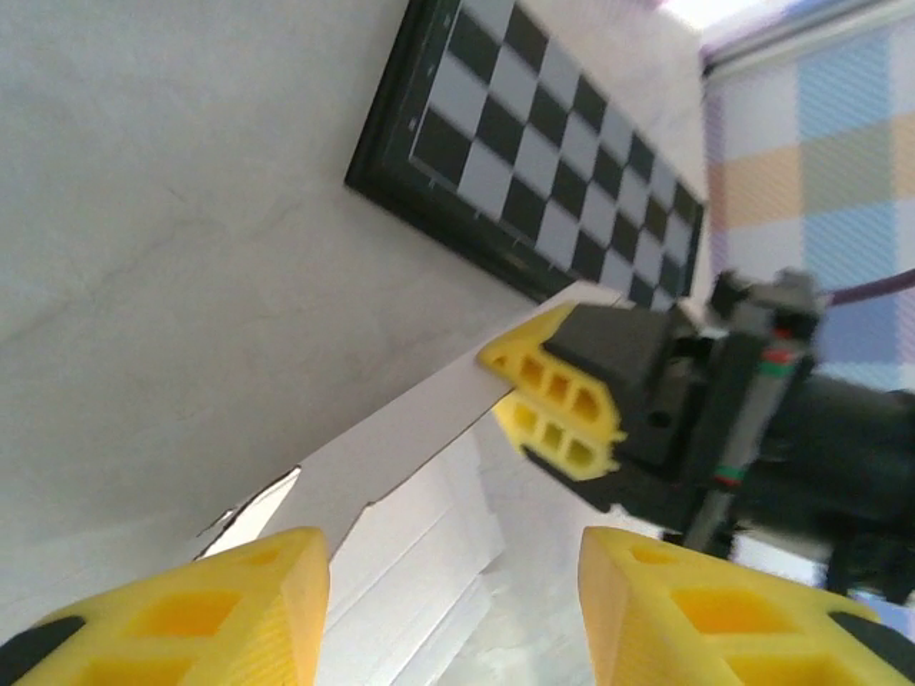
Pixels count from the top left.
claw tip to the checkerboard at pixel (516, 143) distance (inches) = 14.0
